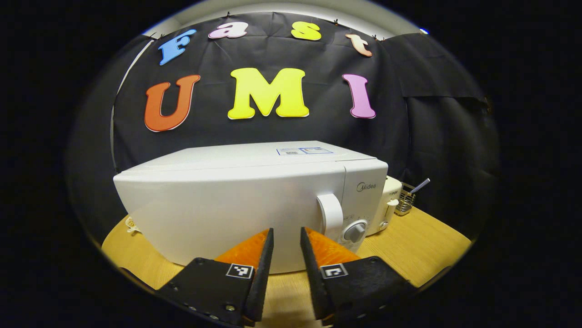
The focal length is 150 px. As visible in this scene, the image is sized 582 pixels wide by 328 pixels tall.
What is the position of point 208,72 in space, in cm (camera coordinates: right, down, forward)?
(-35.7, -47.2, 43.7)

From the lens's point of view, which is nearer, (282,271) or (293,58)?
(282,271)

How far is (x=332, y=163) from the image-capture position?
0.476 feet

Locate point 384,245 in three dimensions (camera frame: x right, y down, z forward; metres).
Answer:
(0.234, 0.219, 0.249)

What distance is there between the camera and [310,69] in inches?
21.61

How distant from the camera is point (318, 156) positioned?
17.6 cm

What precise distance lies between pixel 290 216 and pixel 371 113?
72.6cm

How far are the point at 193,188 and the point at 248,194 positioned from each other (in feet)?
0.176

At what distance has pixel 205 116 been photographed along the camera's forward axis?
1.579ft

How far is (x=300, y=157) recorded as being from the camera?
6.57 inches

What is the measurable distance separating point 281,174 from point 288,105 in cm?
53.0

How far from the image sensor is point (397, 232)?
282 mm

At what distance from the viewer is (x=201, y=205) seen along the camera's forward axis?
11.7 cm

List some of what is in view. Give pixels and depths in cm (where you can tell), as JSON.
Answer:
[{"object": "toaster", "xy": [387, 198], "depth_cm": 25.2}, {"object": "white microwave", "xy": [236, 205], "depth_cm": 12.3}, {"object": "wooden table", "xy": [423, 246]}, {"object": "round dial", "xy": [355, 231], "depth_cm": 16.5}]

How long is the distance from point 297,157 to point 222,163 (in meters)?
0.085

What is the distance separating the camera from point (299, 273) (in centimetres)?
19.1

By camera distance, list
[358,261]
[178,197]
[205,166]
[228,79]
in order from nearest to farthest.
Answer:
[358,261] < [178,197] < [205,166] < [228,79]

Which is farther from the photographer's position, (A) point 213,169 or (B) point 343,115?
(B) point 343,115
